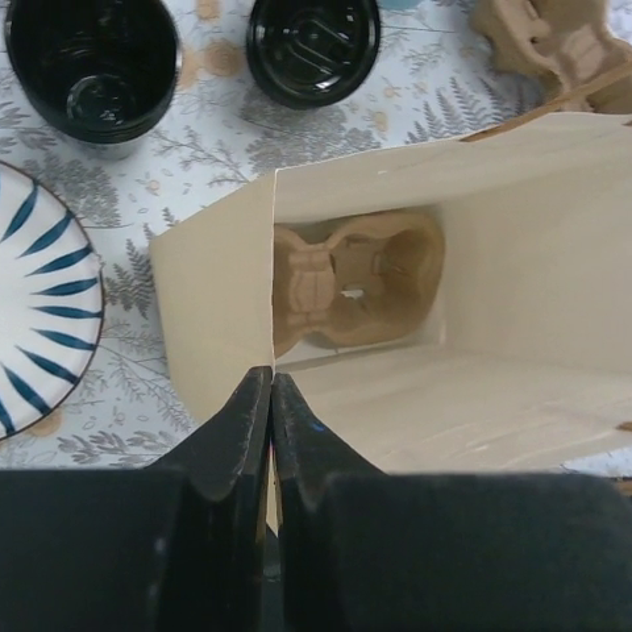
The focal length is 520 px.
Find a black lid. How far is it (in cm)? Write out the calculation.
Pixel: (314, 49)
Opposite edges: (248, 54), (377, 54)
Size in the image = 377 - 248 = 129 px
Actual size ≈ 8.8 cm
Distance from the camera = focal length × actual size / size in the image = 520 × 8.8 / 129 = 35.5 cm
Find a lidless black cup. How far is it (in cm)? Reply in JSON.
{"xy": [96, 62], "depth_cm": 33.8}
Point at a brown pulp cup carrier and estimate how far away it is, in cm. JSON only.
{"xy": [357, 289], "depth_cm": 42.3}
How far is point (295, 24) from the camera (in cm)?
34.8
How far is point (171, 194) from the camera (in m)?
0.399
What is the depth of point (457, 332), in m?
0.413
